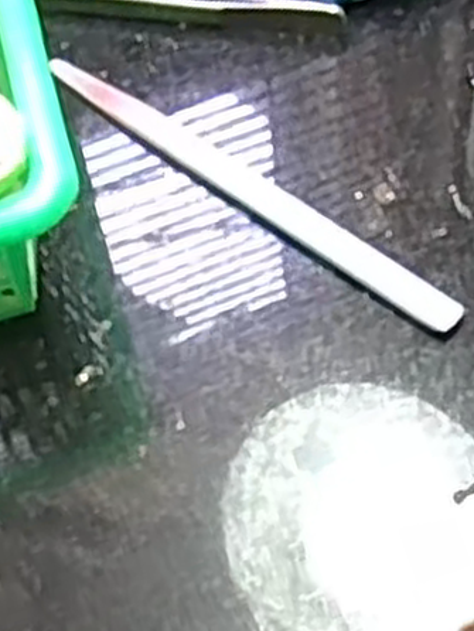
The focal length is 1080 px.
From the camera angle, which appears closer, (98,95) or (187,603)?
(187,603)

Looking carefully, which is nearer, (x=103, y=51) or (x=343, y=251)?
(x=343, y=251)

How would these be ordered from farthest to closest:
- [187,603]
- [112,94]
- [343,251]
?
[112,94] > [343,251] > [187,603]

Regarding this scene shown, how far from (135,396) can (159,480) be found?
22mm

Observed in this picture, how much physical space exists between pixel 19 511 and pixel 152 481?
0.096 ft

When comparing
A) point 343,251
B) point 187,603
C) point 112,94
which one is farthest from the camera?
point 112,94

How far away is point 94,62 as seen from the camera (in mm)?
309

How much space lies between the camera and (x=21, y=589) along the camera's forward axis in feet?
0.759

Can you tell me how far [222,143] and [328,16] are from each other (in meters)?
0.054

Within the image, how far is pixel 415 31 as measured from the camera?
1.001 feet

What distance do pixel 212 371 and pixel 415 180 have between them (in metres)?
0.074

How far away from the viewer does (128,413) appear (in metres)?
0.251

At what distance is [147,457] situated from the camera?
0.803ft

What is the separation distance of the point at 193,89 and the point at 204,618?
14.5cm

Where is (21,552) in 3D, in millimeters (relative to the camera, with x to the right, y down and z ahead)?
(-45, 49, 235)

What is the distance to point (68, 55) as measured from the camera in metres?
0.310

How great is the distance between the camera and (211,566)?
0.231m

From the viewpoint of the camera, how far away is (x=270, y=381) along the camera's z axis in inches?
9.92

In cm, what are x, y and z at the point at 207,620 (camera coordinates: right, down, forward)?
(-0.6, 6.1, 22.5)

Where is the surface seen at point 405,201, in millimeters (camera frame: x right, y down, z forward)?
(43, -29, 274)

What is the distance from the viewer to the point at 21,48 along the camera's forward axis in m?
0.237
